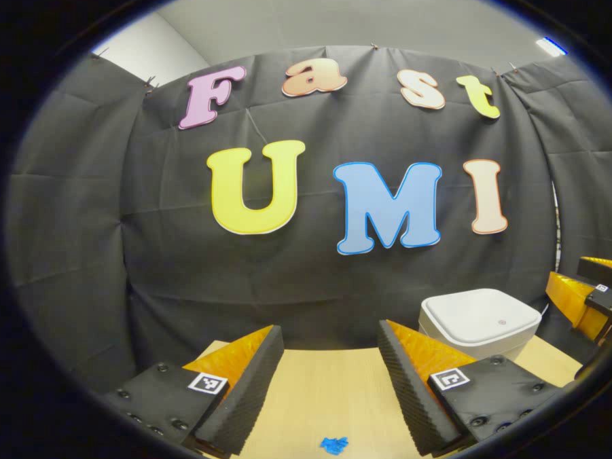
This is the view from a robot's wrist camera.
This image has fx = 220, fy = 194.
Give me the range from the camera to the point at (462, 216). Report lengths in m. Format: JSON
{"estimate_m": 0.659}

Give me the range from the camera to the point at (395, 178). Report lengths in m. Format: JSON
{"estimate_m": 0.680}

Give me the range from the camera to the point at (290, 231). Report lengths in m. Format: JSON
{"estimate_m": 0.712}

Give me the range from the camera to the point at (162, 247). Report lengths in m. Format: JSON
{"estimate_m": 0.732}

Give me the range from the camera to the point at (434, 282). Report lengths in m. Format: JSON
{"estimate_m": 0.672}

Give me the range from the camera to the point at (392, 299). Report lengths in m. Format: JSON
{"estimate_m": 0.690}

